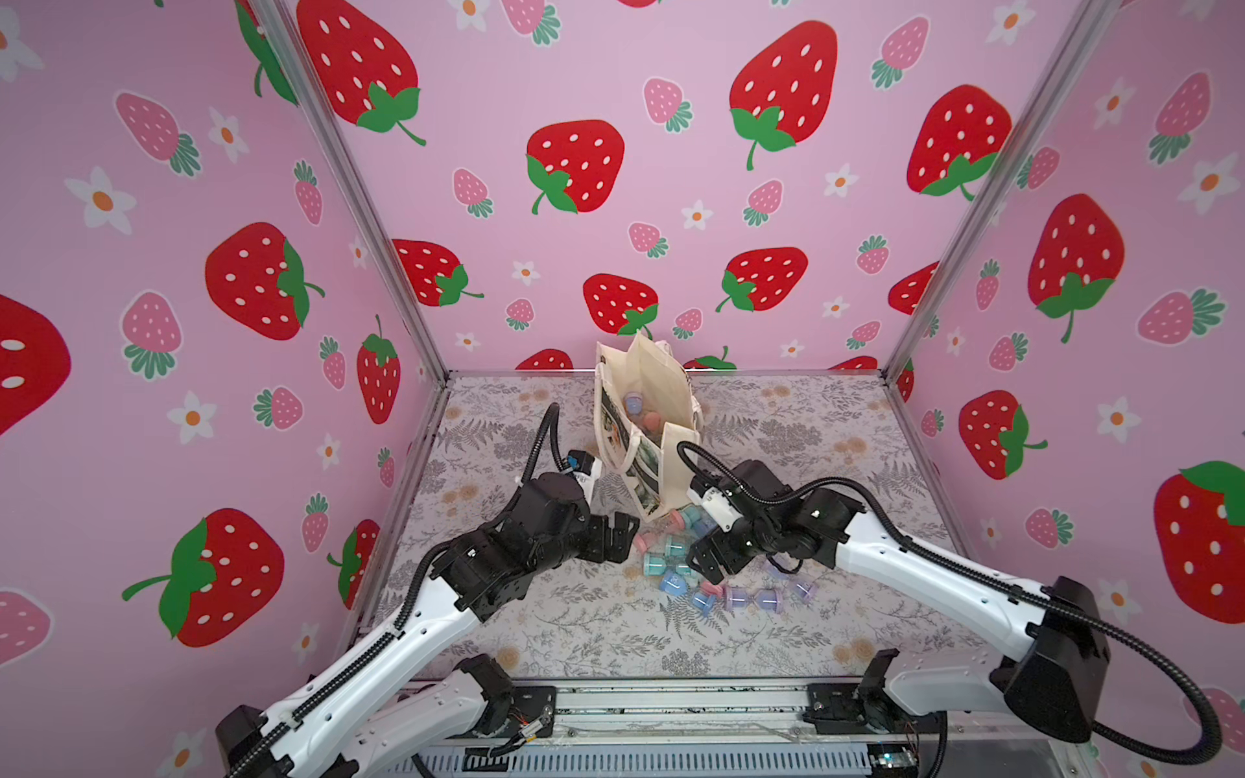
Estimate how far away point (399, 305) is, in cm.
106.1
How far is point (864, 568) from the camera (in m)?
0.510
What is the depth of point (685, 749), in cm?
72.9
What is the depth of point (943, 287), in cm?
104.0
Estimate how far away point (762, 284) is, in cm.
107.8
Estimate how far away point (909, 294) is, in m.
1.103
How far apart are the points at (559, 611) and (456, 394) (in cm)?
62.2
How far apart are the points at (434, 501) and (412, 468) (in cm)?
15.6
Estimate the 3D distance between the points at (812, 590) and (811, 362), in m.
0.633
